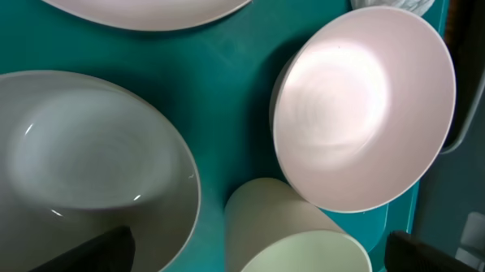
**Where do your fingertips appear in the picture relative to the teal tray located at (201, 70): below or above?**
below

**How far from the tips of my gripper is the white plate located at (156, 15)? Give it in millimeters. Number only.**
127

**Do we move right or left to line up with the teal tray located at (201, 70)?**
left

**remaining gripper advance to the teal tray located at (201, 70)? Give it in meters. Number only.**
0.098

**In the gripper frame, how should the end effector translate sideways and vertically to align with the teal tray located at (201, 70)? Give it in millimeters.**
37 left and 43 up

